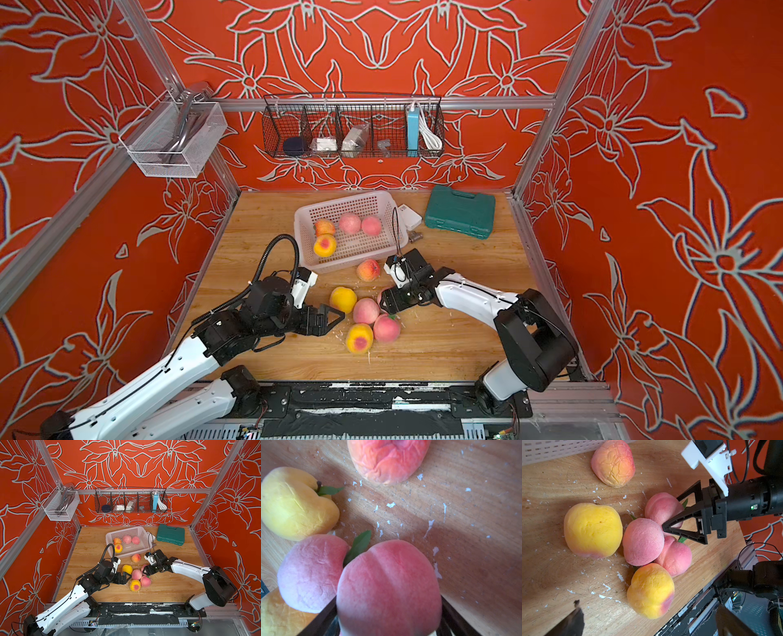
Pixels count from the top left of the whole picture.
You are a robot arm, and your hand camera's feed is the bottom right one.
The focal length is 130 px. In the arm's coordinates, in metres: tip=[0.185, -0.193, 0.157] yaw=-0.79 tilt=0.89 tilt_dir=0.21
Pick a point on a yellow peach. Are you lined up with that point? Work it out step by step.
Yellow peach: at (592, 530)
Going straight down, the gripper lands at: (598, 593)
Offset right in the picture ~ -0.029 m
Offset up in the picture ~ 0.077 m
Picture right, in the arm's axes = (cos(yaw), sin(yaw)) = (cos(-0.79), sin(-0.79)) = (0.704, -0.710)
Picture up, in the arm's axes = (-sin(yaw), cos(yaw)) = (0.710, 0.704)
Move = offset right * picture right + offset up * picture up = -0.029 * (0.704, -0.710) + 0.077 * (0.710, 0.704) = (0.034, 0.075) m
New position = tip + move = (0.185, -0.193) + (0.034, 0.075) = (0.219, -0.118) m
Distance to move = sqrt(0.034**2 + 0.075**2) = 0.082 m
Lined up (within 0.02 m)? 0.082 >= 0.02, so no
